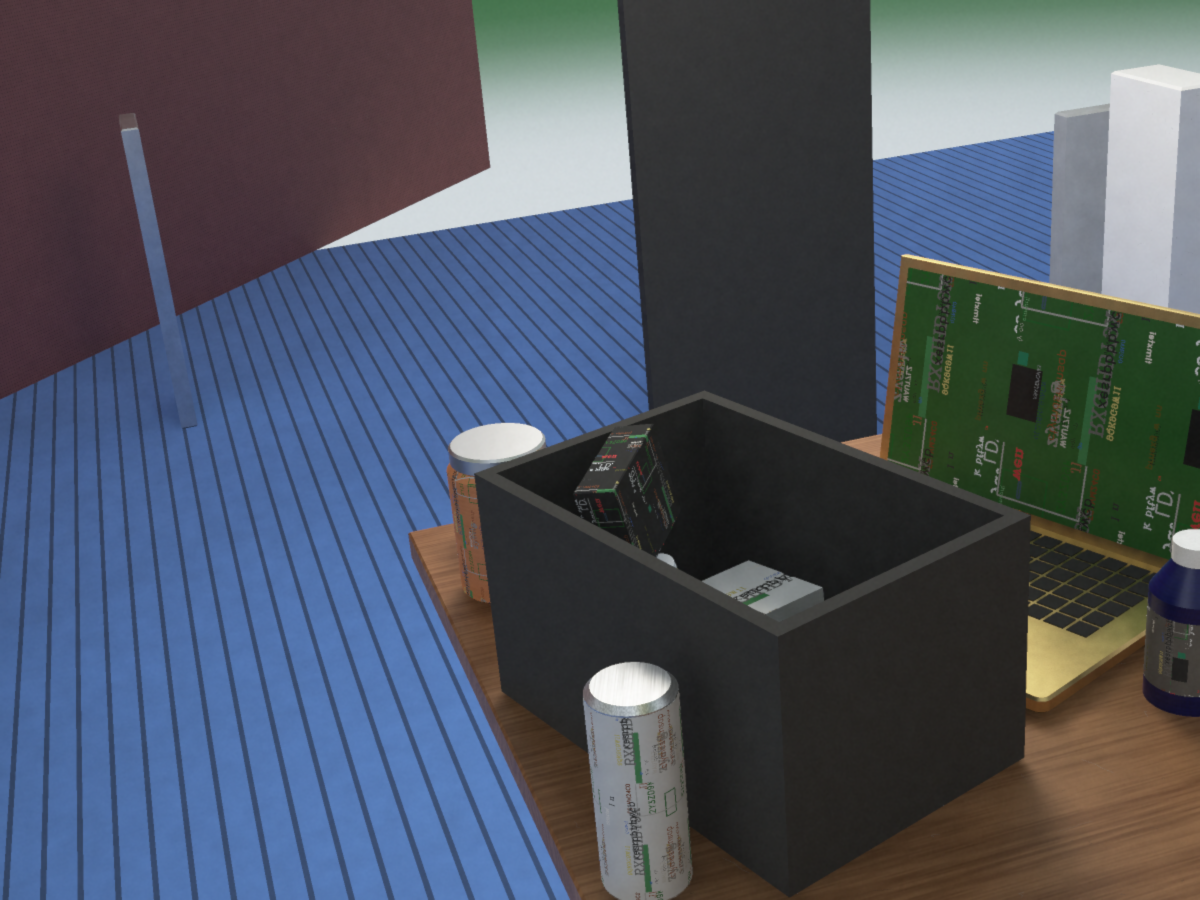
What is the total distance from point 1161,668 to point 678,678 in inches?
13.23

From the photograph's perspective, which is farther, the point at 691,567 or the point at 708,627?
the point at 691,567

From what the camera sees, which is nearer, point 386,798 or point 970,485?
point 970,485

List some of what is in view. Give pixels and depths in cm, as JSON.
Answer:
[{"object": "laptop", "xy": [1054, 442], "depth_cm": 123.4}]

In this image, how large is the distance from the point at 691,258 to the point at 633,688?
2487 millimetres

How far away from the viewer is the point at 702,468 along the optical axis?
116.4 centimetres

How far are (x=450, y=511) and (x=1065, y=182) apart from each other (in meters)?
1.47

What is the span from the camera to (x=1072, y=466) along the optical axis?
1.23 metres

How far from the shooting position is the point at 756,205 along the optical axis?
129.53 inches

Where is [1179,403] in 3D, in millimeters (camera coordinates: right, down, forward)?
(421, -34, 1148)

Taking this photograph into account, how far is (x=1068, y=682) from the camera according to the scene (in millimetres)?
1050

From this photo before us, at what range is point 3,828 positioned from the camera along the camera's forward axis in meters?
2.53

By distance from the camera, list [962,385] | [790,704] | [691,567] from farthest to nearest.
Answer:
1. [962,385]
2. [691,567]
3. [790,704]

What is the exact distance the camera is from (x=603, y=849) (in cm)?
89.7

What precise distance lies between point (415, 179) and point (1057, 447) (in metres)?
5.06

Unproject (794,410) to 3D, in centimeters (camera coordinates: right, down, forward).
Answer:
(43.0, -8.7, 349.4)

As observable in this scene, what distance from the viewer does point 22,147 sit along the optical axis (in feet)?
14.37

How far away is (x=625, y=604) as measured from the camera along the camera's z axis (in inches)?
37.19
